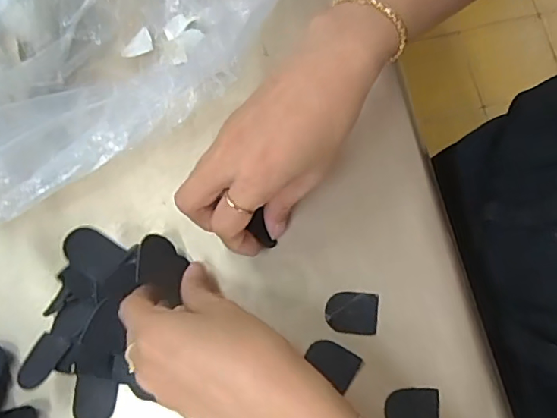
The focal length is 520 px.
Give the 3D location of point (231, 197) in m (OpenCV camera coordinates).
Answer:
(-0.026, -0.006, 0.298)

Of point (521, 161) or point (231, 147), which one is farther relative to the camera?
point (521, 161)

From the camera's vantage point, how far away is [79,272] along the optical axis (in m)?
0.313

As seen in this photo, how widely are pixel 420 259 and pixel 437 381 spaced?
80 mm

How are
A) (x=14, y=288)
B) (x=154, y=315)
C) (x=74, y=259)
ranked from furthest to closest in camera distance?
(x=14, y=288), (x=74, y=259), (x=154, y=315)

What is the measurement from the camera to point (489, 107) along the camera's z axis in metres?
1.107

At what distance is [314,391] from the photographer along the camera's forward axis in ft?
0.831

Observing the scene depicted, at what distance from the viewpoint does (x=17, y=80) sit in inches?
13.94

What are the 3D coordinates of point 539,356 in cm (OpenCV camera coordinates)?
(21.6, 12.2, 40.9)

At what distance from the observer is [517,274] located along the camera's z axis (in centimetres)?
42.2

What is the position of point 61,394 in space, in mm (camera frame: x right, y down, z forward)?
(-138, 119, 335)

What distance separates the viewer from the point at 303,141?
0.294m

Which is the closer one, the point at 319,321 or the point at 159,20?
the point at 319,321

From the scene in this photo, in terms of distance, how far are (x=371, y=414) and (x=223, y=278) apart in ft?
0.431

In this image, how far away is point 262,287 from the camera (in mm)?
348

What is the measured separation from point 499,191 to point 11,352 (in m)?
0.397

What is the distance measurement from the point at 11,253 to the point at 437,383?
0.979 ft

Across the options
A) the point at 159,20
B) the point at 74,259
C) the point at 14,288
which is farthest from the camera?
the point at 159,20

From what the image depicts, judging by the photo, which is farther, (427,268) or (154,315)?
(427,268)

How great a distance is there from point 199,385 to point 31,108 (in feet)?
0.686

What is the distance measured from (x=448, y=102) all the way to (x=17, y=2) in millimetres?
920

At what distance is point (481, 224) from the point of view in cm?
43.4

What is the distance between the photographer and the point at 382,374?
0.327 metres
